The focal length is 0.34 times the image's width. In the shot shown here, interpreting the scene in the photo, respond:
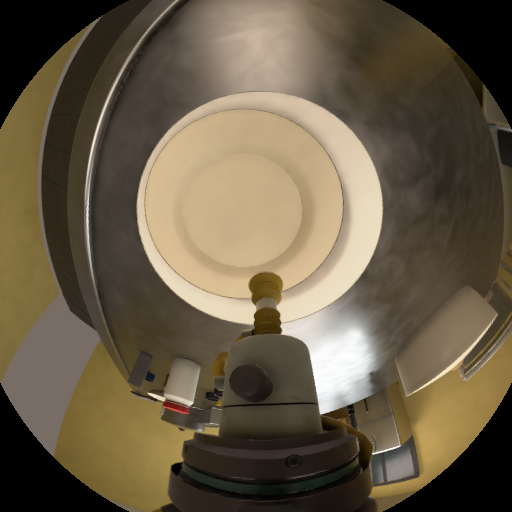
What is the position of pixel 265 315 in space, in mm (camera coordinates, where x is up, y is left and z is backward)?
(-32, -5, -89)

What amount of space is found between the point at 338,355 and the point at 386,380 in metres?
0.87

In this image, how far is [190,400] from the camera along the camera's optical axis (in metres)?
0.29

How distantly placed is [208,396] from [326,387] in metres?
0.51

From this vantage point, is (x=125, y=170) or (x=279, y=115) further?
(x=125, y=170)

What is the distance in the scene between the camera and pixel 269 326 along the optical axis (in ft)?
0.28

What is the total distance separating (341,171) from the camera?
0.15 metres

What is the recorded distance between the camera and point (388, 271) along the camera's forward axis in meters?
0.23

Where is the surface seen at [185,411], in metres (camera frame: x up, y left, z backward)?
(-0.371, 0.168, -0.266)

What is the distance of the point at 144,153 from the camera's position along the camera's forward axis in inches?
5.91

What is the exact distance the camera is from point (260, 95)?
0.357 ft

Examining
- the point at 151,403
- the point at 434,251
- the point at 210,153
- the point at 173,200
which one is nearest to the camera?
the point at 210,153

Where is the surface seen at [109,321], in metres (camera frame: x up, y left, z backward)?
(-0.183, 0.410, -0.333)

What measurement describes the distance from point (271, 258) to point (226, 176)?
0.355 feet

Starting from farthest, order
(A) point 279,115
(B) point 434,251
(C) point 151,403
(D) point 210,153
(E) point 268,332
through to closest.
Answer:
(C) point 151,403 > (B) point 434,251 > (D) point 210,153 > (A) point 279,115 > (E) point 268,332

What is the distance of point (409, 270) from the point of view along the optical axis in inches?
9.03

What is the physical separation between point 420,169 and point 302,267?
0.23m

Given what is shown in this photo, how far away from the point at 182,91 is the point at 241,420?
258mm

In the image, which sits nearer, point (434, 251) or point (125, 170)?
point (125, 170)

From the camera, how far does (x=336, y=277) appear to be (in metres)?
0.21

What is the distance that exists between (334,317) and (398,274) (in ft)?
0.48

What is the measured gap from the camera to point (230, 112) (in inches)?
4.51
